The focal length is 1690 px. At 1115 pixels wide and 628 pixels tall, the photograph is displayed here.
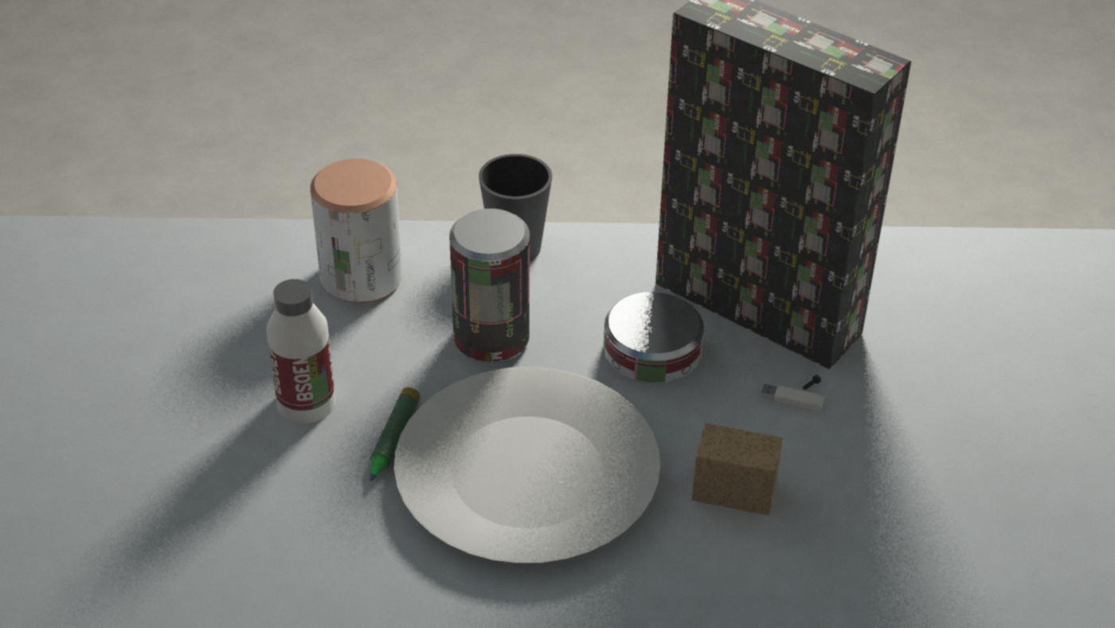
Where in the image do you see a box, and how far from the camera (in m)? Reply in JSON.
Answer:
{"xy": [776, 171], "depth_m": 1.359}

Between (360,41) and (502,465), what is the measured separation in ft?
5.666

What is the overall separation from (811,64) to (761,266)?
0.209 meters

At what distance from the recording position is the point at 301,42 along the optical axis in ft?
9.660

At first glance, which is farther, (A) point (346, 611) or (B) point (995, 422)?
(B) point (995, 422)

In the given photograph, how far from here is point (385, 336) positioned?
147.3 centimetres

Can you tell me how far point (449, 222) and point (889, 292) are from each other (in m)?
0.410

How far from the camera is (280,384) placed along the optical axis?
1371mm

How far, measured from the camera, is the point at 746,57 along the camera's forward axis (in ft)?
4.310

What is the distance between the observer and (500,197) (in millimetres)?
1484

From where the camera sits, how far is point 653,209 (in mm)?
2613

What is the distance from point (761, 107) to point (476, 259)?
0.845 feet

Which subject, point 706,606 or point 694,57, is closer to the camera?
point 706,606

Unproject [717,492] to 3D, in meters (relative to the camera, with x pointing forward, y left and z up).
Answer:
(1.322, -0.125, -0.140)

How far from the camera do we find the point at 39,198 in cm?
261.6

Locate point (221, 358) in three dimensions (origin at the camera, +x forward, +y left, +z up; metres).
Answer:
(1.450, 0.288, -0.038)

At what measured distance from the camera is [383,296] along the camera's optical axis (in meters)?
1.505

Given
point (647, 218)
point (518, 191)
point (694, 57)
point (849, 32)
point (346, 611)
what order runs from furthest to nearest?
1. point (849, 32)
2. point (647, 218)
3. point (518, 191)
4. point (694, 57)
5. point (346, 611)
